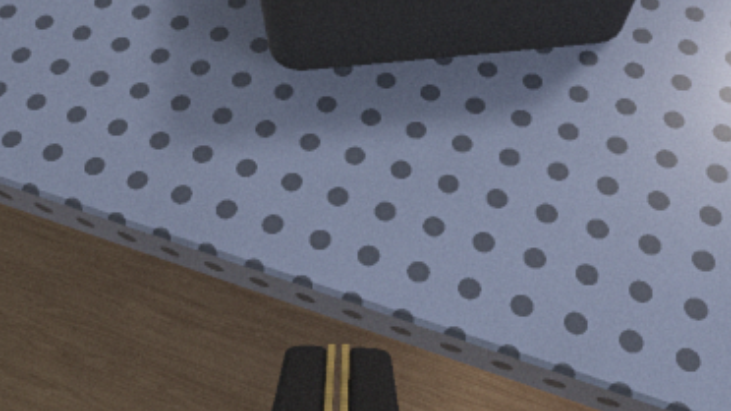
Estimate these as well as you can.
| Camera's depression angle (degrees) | 64 |
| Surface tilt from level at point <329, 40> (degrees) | 90 |
